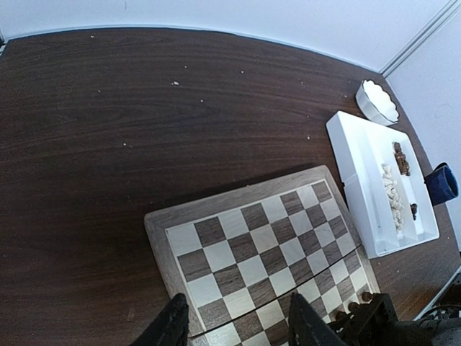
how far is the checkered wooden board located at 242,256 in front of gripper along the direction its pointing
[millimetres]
148 millimetres.
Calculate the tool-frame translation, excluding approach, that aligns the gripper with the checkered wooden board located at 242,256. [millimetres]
Right by 4 millimetres, then down by 106 millimetres.
